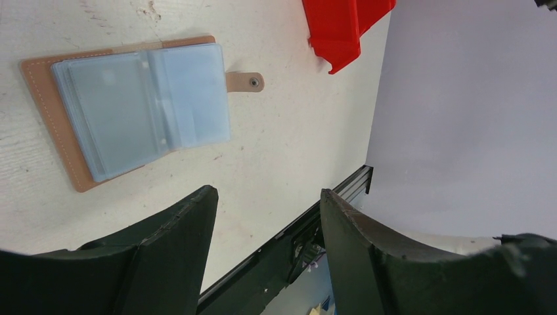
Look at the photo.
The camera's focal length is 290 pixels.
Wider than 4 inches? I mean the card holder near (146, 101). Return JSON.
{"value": true}
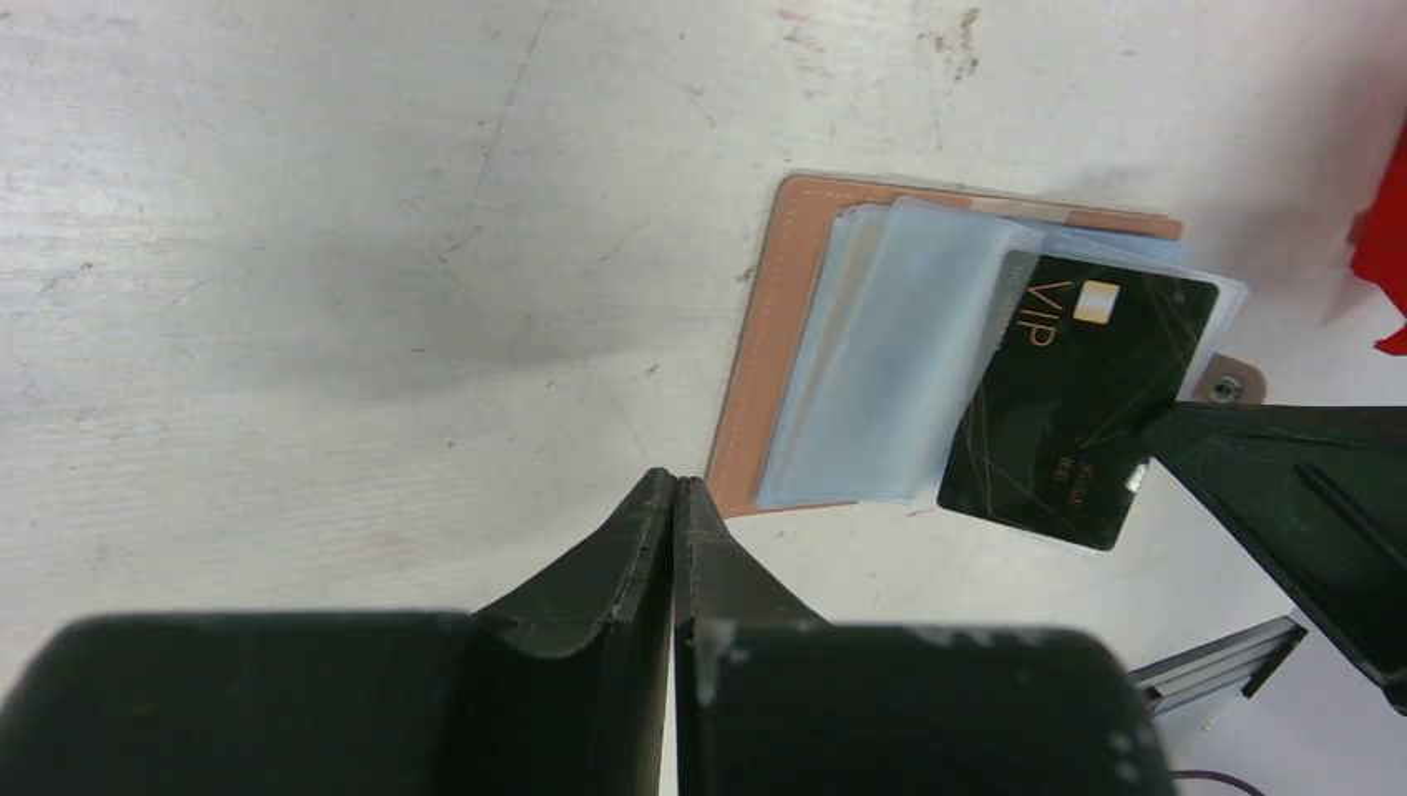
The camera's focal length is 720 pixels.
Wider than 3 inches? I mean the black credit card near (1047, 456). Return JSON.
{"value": false}
